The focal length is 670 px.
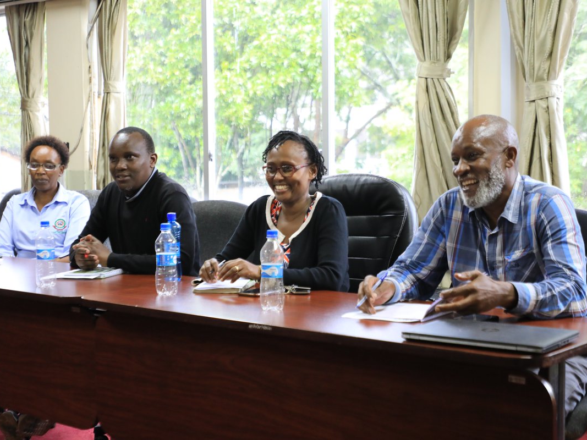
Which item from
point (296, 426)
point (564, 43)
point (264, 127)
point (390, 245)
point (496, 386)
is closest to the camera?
point (496, 386)

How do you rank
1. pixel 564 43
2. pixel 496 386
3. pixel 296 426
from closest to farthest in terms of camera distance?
pixel 496 386, pixel 296 426, pixel 564 43

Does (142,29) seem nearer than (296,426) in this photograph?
No

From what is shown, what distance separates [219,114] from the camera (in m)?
5.29

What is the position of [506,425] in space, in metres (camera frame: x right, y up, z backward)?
(0.47, -0.46, -1.49)

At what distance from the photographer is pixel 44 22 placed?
600 centimetres

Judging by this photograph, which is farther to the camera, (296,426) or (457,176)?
(457,176)

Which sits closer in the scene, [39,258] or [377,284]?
[377,284]

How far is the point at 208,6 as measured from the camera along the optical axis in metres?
5.22

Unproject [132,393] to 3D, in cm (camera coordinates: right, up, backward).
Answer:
(-53, -57, -219)

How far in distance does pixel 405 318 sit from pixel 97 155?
441 centimetres

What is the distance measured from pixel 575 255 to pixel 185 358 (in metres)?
1.20

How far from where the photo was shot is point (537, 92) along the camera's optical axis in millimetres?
3667

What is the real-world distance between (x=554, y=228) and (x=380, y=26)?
9.30 ft

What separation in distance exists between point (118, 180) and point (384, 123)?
211cm

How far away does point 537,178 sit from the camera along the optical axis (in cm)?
364

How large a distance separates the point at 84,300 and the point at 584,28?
3138mm

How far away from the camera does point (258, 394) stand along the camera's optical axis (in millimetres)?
1906

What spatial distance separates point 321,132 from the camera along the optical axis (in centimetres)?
480

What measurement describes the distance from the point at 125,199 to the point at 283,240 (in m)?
0.98

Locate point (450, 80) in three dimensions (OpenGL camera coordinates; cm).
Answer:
(98, 88, -421)

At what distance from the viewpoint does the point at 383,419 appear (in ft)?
5.50

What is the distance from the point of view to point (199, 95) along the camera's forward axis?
5329mm
